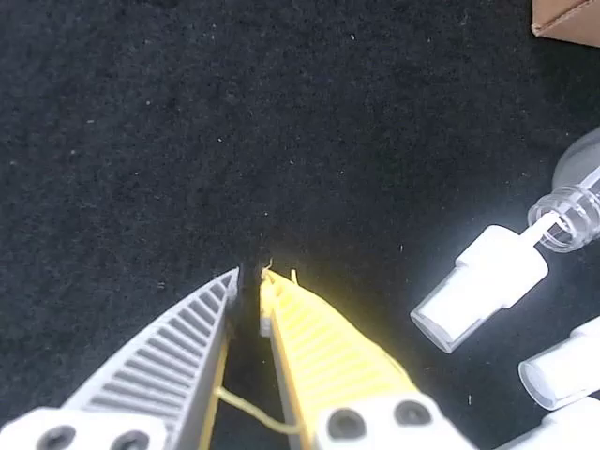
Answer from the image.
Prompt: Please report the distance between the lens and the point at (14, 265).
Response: about 121 millimeters

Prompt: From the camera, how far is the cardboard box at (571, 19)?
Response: about 150 millimeters

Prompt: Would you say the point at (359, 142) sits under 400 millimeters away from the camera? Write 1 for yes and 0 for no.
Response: 1

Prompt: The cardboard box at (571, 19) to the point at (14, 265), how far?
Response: about 199 millimeters

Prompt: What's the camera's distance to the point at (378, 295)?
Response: about 141 millimeters

